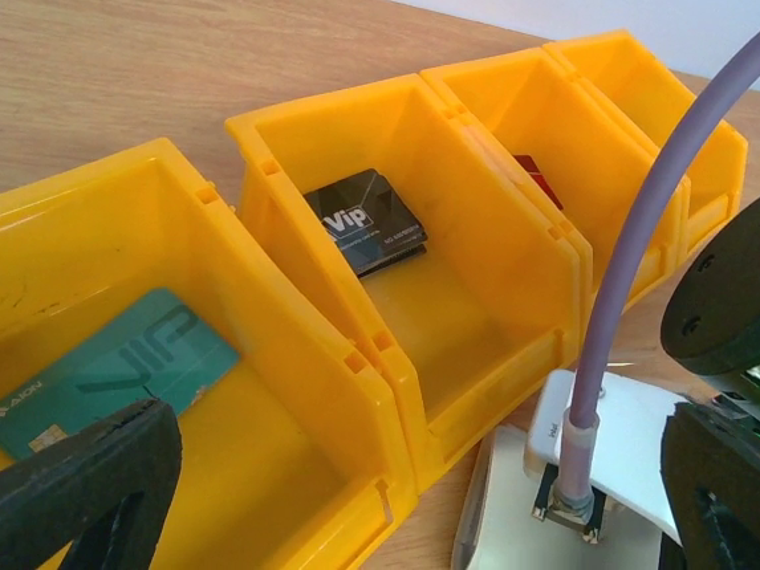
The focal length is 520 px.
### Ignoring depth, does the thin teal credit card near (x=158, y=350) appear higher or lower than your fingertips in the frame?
Higher

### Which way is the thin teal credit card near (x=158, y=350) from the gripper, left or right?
left

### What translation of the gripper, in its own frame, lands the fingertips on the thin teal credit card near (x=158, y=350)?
Left by 12.1 cm, down by 7.3 cm and forward by 11.9 cm

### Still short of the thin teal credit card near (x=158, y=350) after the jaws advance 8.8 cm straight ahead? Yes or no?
Yes

